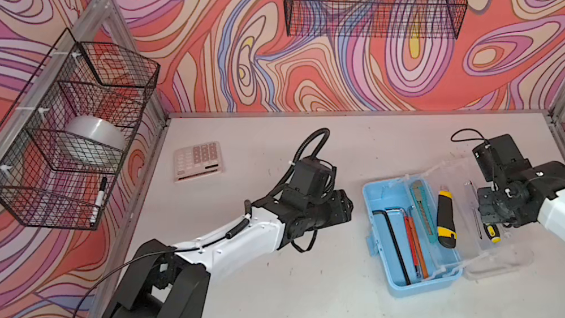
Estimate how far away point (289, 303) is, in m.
0.89
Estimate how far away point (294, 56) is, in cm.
113.3
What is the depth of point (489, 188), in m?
0.76
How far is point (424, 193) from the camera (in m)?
0.96
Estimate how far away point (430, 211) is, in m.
0.93
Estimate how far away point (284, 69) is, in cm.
116.4
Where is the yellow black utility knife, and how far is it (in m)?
(447, 237), 0.881 m
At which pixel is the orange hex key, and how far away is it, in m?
(421, 258), 0.934 m
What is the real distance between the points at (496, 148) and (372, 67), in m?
0.59
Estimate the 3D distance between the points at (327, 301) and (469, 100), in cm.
73.5
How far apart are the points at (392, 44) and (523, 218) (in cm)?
58.9
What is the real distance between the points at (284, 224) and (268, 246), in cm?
4.1
